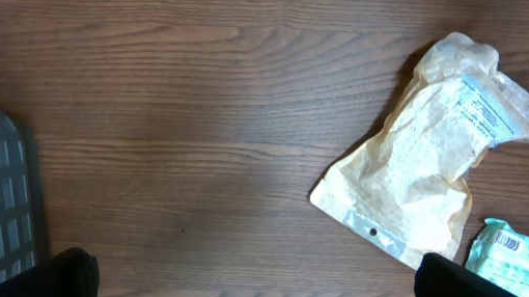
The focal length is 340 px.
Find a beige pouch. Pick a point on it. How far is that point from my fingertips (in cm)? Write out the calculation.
Where the fingertips would meet: pixel (249, 267), depth ≈ 9.5 cm
Beige pouch: pixel (393, 190), depth ≈ 33.1 cm
Forward = object depth - fingertip depth = 33.1 - 9.5 = 23.6 cm
Right of the fingertips ≈ 13.9 cm
Down from the fingertips ≈ 0.8 cm
Total distance = sqrt(forward^2 + right^2 + down^2) = sqrt(23.6^2 + 13.9^2 + 0.8^2) = 27.4 cm
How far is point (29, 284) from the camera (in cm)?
7.1
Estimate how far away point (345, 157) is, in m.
0.365
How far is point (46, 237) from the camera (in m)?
0.360
